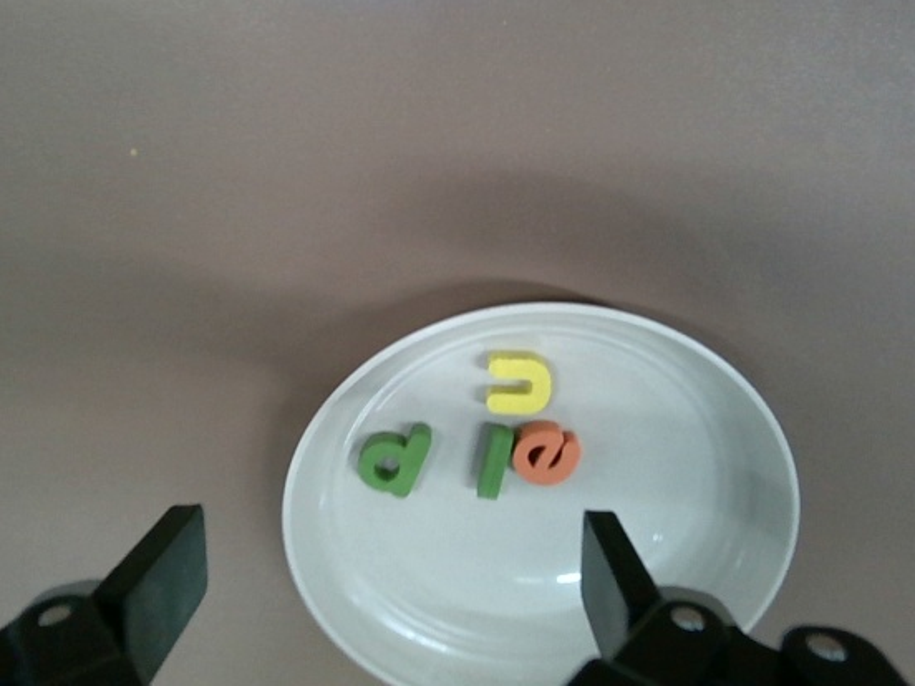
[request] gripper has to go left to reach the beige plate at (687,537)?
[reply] no
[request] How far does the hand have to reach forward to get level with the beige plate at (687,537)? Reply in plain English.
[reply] Counting only the direction the gripper points, the beige plate at (687,537) is ahead of the jaw tips by 96 mm.
